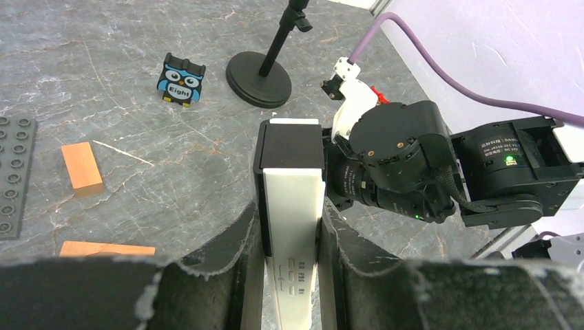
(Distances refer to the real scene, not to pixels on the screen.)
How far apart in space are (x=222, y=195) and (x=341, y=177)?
0.520ft

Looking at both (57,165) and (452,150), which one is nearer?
(452,150)

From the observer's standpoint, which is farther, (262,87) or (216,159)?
(262,87)

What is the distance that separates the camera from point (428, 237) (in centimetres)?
52.2

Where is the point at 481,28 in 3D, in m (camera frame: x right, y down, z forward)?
(0.453, -0.336, 0.721)

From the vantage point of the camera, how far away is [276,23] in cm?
62.5

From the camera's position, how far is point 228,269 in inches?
2.44

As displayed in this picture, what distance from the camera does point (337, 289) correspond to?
70mm

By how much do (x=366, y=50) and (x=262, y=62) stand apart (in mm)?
382

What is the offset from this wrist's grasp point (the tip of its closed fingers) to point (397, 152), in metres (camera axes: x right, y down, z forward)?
(0.073, -0.029, 0.059)

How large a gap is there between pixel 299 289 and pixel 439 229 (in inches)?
19.18

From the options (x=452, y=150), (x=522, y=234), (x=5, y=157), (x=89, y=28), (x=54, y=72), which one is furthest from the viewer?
(x=522, y=234)

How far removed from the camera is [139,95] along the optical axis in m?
0.392

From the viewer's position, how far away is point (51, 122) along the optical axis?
1.067ft

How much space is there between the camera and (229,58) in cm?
50.6

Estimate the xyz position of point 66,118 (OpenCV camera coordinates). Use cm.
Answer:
(-26.2, -5.3, 33.4)

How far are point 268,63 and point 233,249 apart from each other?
43.2 centimetres

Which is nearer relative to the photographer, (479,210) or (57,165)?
(479,210)

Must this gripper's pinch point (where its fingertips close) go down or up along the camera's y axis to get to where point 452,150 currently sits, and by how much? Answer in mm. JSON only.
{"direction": "up", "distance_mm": 30}

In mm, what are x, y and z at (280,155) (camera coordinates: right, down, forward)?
(-5, -3, 96)

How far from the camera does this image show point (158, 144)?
0.371 meters

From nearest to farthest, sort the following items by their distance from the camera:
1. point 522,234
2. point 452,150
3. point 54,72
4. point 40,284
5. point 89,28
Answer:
point 40,284 < point 452,150 < point 54,72 < point 89,28 < point 522,234

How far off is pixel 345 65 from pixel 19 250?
34.6 cm

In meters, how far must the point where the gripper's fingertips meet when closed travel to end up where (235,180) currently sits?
0.260

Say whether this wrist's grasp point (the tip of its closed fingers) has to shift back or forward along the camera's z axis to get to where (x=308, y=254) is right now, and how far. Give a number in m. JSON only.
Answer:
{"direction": "back", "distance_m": 0.028}

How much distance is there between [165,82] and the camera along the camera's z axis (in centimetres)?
37.7

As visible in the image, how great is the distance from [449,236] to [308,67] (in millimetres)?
425
